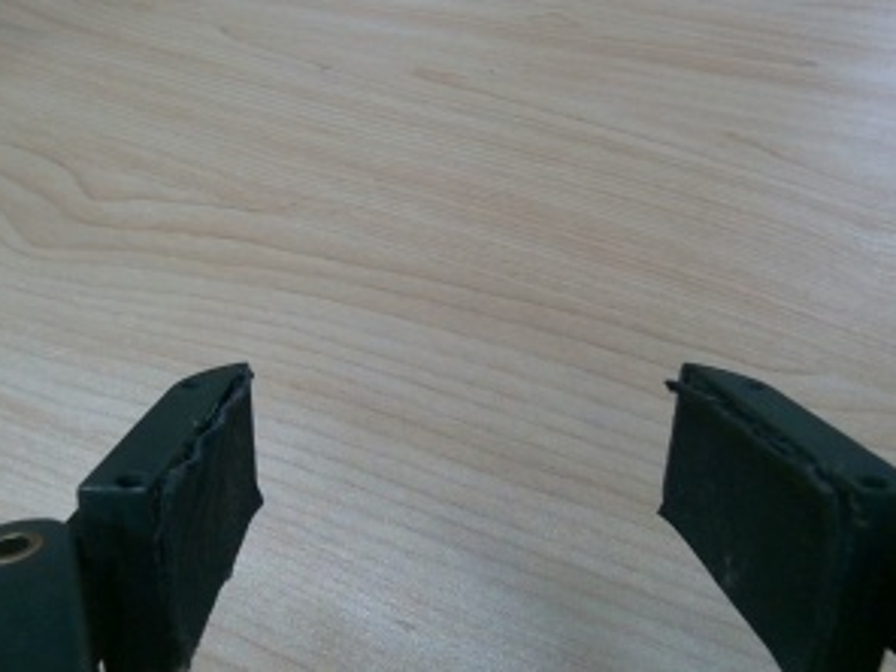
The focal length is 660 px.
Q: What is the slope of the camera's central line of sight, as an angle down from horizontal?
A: 52°
